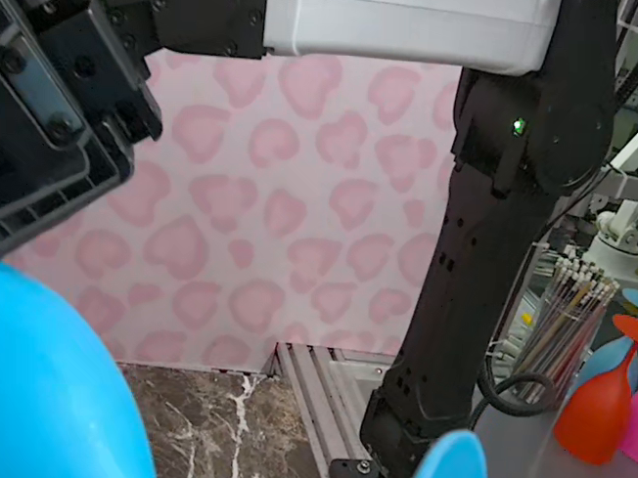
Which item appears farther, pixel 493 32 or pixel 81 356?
pixel 493 32

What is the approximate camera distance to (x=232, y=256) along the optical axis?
79.9cm

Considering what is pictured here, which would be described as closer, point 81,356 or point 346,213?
point 81,356

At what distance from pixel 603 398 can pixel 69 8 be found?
77.7 centimetres

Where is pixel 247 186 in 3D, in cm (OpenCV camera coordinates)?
(-8.0, -5.3, 76.9)

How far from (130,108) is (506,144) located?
0.787 feet

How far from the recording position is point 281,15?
1.002 feet

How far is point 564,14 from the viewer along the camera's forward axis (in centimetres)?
36.1

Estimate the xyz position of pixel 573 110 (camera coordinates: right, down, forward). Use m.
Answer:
(0.147, -0.068, 0.379)

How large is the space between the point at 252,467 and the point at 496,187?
0.378 metres

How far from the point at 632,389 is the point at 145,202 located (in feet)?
2.100

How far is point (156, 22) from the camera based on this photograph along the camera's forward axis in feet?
0.926

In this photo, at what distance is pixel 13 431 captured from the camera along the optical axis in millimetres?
127

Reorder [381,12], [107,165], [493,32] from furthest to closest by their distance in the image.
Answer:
1. [493,32]
2. [381,12]
3. [107,165]

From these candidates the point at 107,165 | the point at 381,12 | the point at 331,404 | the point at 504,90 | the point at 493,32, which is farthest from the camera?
the point at 331,404

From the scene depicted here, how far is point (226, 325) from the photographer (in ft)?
2.734

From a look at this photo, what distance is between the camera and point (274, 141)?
2.480ft

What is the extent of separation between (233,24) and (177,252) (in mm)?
514

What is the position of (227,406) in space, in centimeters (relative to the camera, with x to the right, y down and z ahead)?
(-9.9, 17.4, 71.2)

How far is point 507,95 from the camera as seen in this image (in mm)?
390

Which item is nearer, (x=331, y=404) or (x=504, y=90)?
(x=504, y=90)

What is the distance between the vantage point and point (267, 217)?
2.593 feet

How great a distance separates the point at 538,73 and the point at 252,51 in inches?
6.63
